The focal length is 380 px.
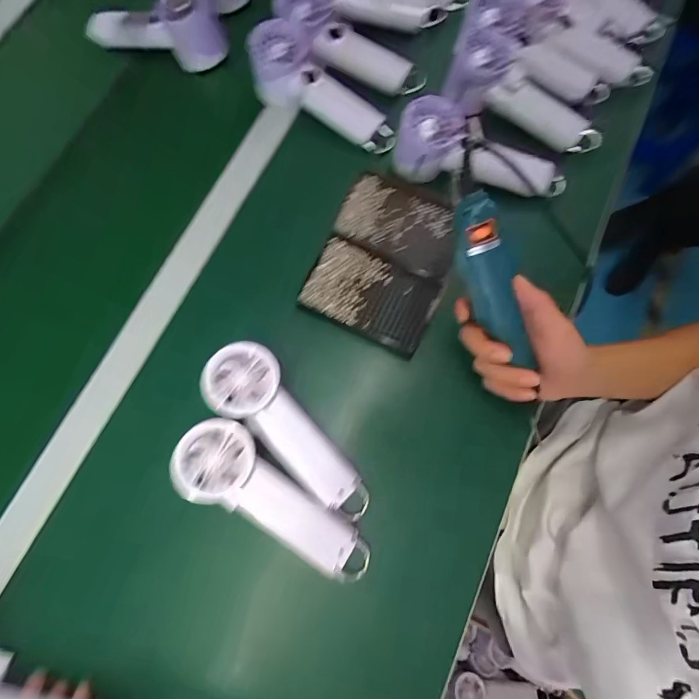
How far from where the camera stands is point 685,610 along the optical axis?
232 millimetres

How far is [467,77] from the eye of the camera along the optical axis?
0.436 m

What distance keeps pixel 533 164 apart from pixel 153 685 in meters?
0.669

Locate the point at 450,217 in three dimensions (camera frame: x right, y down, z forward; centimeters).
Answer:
(11.5, -15.0, 43.0)

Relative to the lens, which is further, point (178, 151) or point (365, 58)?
point (178, 151)

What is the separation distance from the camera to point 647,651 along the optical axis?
25.6 cm

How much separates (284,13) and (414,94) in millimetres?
186

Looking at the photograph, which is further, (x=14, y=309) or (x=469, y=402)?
(x=14, y=309)

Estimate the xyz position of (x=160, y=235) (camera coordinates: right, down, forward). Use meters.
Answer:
(-0.376, -0.226, 0.753)

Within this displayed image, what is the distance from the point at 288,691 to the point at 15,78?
2.877 feet

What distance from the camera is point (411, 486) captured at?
1.702 feet

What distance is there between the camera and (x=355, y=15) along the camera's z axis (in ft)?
1.643

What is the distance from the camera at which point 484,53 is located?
1.429 ft

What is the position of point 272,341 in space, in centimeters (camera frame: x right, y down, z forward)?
(-18.5, -1.8, 91.3)

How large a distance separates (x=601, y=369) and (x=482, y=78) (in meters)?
0.351

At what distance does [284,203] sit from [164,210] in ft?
0.826

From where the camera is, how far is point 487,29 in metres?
0.447

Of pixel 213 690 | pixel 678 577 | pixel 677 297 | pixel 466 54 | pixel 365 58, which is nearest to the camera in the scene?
pixel 678 577

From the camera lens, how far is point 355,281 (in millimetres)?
413

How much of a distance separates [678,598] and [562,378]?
17.5 cm

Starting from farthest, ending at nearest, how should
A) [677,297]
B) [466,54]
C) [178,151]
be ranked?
[677,297], [178,151], [466,54]

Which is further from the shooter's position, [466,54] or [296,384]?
[296,384]

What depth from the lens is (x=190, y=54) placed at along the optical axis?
49.1cm
